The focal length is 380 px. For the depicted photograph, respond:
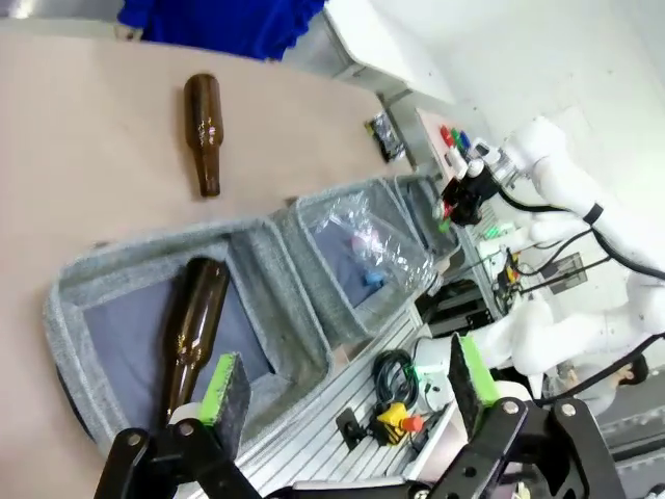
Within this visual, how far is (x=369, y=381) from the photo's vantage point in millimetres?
856

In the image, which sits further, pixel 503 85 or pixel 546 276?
pixel 503 85

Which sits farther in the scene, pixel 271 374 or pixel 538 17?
pixel 538 17

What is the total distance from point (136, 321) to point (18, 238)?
0.159 m

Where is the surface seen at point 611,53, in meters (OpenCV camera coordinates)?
(2.287, -1.656, 2.158)

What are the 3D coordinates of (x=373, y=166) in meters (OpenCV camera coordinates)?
(0.102, -0.225, 0.941)

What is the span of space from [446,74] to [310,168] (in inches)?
114.34

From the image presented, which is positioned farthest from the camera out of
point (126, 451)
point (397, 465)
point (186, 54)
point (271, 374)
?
point (397, 465)

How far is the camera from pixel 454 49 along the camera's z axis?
2.908 meters

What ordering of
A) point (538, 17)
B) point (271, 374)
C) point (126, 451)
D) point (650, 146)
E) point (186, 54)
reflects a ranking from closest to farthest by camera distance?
point (126, 451) → point (271, 374) → point (186, 54) → point (650, 146) → point (538, 17)

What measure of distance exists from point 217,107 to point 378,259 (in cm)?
36.7

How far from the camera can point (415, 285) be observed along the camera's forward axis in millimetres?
634

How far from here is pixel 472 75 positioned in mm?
2895

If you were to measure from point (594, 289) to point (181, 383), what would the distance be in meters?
3.297

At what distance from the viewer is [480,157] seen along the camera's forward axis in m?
0.751

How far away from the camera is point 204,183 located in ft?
1.557

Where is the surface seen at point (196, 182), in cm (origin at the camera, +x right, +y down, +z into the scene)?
(-19.0, -10.1, 49.5)

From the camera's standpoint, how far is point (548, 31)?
2.422m

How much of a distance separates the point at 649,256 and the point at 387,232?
1.850 ft

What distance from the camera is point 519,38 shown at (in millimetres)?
2582

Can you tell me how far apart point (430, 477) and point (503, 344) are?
0.384 metres

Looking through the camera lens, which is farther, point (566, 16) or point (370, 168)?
point (566, 16)

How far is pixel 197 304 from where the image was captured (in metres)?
0.387
